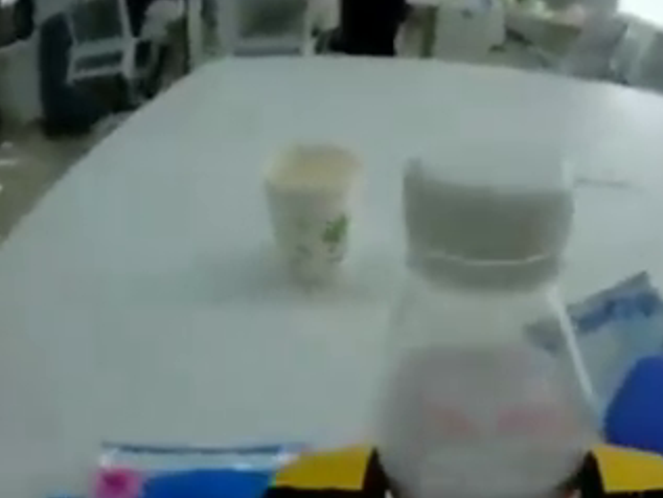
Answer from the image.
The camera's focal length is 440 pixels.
(1) the depth at the spot at pixel <264, 381>?
Solution: 10.0 inches
(2) Which is closer: the spot at pixel <417, 356>, the spot at pixel <170, 218>?
Solution: the spot at pixel <417, 356>
(3) How far apart are the spot at pixel <325, 187> and the spot at pixel <542, 383> in real space, point to point?
Solution: 8.5 inches
(4) What distance separates the spot at pixel <170, 218> from the spot at pixel <264, 381>?
Solution: 8.7 inches
(5) What's the camera's distance to the spot at pixel <325, 187>?
Solution: 11.0 inches
(6) Work out whether the spot at pixel <308, 36> or the spot at pixel <417, 411> is the more distant one.
Solution: the spot at pixel <308, 36>
(7) How far from the camera would you say the spot at pixel <542, 383> is?
Solution: 3.0 inches
